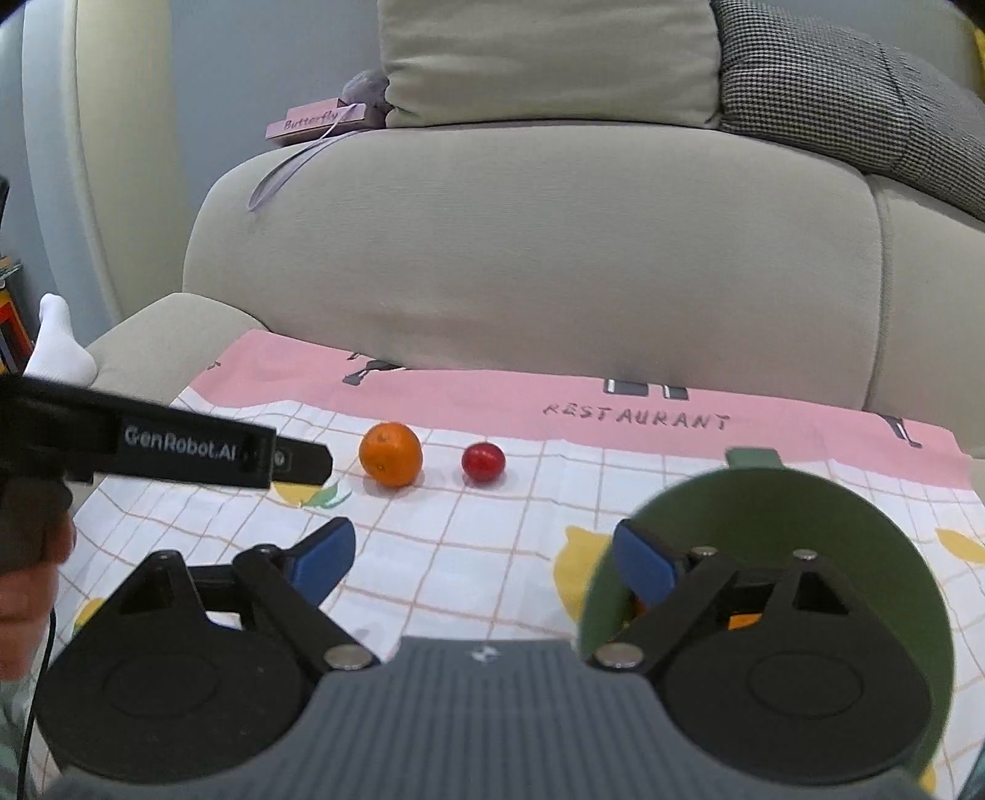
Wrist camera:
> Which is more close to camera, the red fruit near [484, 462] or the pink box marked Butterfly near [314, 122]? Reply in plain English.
Between the red fruit near [484, 462] and the pink box marked Butterfly near [314, 122], the one closer to the camera is the red fruit.
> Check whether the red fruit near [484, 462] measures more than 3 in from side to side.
No.
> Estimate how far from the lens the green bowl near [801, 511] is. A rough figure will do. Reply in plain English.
The distance between the camera and the green bowl near [801, 511] comes out to 8 in.
